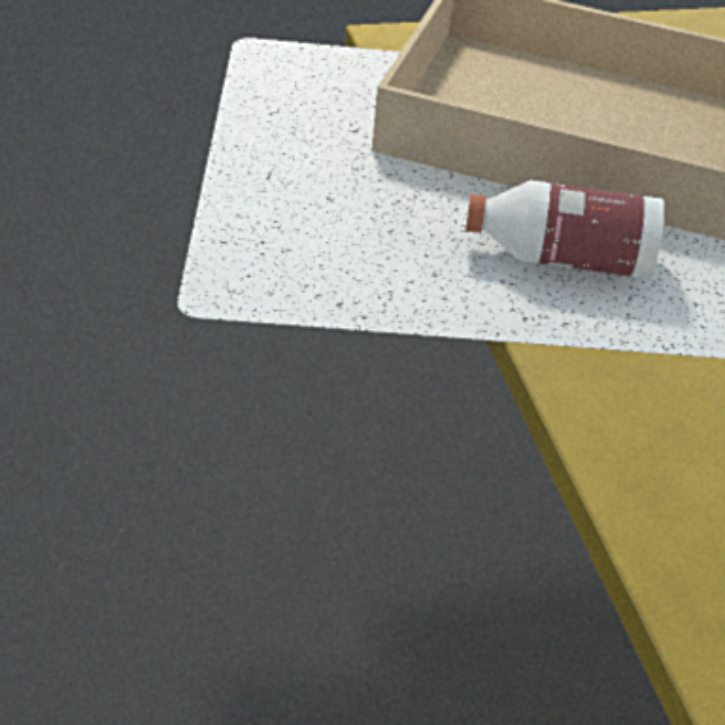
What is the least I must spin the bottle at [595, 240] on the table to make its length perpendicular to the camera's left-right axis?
86°
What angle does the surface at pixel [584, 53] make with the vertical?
1°
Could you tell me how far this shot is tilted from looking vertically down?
48°
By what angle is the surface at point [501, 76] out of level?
0°
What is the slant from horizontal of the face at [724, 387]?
0°
